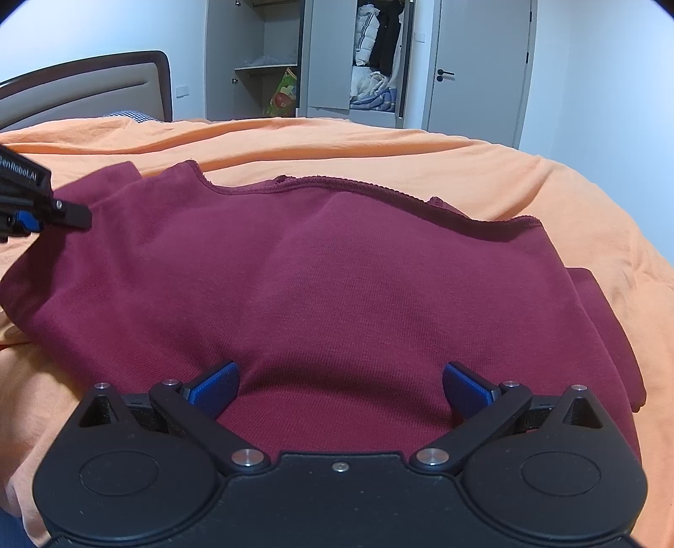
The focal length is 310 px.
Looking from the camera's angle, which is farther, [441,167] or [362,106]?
[362,106]

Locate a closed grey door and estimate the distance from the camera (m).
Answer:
(480, 68), 2.092 m

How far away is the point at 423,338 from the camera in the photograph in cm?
16.8

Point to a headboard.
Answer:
(84,92)

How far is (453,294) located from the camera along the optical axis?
19.0 centimetres

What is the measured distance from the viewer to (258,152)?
0.46m

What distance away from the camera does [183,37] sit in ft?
5.83

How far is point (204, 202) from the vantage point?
28.3 centimetres

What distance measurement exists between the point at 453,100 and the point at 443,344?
2895 mm

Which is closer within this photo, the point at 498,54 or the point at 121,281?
the point at 121,281

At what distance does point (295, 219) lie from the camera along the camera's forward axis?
9.68 inches

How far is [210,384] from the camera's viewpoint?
9.9 cm

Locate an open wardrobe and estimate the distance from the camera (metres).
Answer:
(374, 58), 2.322 metres

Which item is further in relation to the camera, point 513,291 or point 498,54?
point 498,54

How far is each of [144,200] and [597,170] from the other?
254.8 cm

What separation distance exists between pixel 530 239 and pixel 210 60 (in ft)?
10.28

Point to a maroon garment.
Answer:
(337, 274)

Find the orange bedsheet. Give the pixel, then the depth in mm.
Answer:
(568,189), 473 mm

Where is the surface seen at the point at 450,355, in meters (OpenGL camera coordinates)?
(0.059, -0.039, -0.162)

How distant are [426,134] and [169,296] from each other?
2.257 ft

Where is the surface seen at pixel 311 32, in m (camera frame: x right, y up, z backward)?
(-0.269, 2.241, -2.148)

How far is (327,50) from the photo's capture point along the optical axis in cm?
227.1
